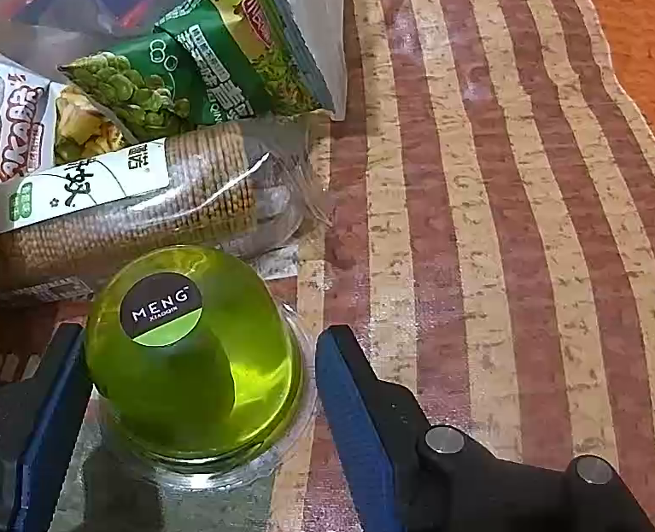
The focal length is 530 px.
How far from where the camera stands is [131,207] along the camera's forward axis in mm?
129

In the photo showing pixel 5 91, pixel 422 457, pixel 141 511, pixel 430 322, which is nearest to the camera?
pixel 422 457

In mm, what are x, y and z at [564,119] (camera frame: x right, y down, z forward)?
(83, -46, 163)

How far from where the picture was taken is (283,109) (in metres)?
0.159

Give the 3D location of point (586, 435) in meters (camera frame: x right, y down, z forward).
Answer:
(0.061, 0.039, 0.106)

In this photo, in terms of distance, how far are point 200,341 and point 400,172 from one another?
8.9cm

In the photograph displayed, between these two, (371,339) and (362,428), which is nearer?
(362,428)

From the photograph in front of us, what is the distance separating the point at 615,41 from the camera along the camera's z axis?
0.580 ft

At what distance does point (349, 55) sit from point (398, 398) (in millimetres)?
142

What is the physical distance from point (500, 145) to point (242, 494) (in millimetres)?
124

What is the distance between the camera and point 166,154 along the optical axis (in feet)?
0.436

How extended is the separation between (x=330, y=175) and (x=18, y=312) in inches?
4.14

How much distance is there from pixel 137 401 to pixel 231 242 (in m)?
0.056

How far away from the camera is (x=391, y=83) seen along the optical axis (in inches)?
7.16

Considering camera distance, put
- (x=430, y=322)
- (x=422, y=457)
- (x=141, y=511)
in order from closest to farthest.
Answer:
(x=422, y=457), (x=141, y=511), (x=430, y=322)

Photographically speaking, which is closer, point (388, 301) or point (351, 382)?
point (351, 382)

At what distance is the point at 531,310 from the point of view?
0.125 metres

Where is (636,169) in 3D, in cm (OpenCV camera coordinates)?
(10.2, -2.7, 14.7)

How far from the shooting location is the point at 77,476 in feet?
0.362

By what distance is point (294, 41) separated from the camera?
146 millimetres

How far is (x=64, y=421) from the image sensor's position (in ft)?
0.271

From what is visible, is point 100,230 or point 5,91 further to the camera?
point 5,91

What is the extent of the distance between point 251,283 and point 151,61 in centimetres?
7.4
